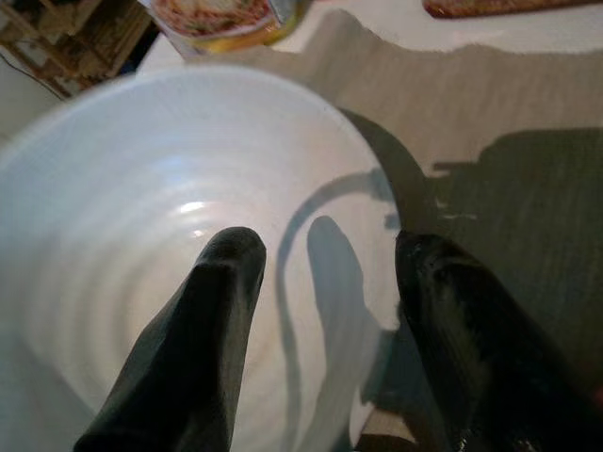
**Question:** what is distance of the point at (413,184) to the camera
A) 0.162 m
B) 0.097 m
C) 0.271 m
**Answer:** A

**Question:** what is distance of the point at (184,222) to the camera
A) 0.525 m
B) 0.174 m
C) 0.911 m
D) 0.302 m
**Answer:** B

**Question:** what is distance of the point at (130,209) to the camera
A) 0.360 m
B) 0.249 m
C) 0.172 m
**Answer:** C

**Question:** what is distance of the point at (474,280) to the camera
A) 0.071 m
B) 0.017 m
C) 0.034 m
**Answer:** A

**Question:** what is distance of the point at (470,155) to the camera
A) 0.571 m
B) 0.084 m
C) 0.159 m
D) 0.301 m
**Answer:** C

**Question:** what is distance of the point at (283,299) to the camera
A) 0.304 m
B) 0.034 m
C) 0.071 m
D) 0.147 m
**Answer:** D

